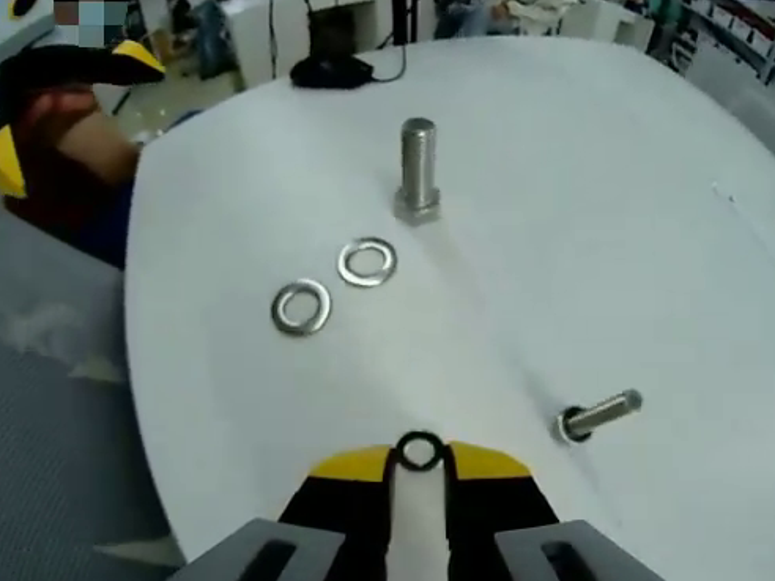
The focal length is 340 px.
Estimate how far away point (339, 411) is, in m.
0.16
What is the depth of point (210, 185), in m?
0.25
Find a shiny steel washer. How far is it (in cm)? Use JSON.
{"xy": [366, 244], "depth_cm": 20.8}
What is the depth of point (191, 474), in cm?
13.6
